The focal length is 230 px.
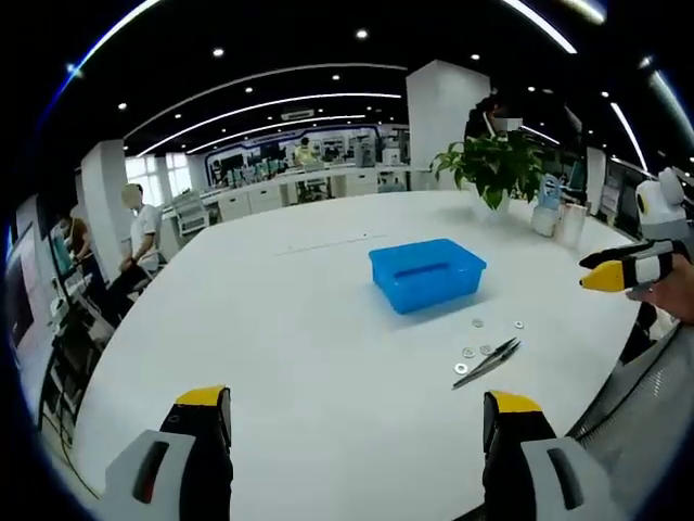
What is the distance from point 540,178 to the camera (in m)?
0.511

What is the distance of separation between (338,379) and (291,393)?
0.057 m

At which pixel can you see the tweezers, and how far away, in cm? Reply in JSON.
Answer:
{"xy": [488, 361], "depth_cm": 23.6}

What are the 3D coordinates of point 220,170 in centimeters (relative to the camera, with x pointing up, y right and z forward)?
(236.8, -300.2, 387.1)

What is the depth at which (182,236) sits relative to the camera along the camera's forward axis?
83.09 inches

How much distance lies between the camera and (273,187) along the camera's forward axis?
228.2 cm

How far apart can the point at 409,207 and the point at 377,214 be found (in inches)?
5.83

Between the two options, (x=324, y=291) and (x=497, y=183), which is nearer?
(x=324, y=291)

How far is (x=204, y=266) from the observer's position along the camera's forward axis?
0.533 m

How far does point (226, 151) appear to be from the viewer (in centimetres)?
426.5

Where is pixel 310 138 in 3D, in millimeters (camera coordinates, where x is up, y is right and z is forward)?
(3310, -1143, 4514)

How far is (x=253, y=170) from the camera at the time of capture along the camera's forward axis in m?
4.147

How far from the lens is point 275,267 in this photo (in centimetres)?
48.6

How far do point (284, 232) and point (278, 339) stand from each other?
466mm

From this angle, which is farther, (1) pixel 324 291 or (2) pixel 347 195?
(2) pixel 347 195

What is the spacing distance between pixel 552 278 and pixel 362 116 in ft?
18.738

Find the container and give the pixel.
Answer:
(425, 274)

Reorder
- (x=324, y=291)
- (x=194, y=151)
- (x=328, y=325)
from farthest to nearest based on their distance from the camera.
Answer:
(x=194, y=151) → (x=324, y=291) → (x=328, y=325)

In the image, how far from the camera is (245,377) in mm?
241
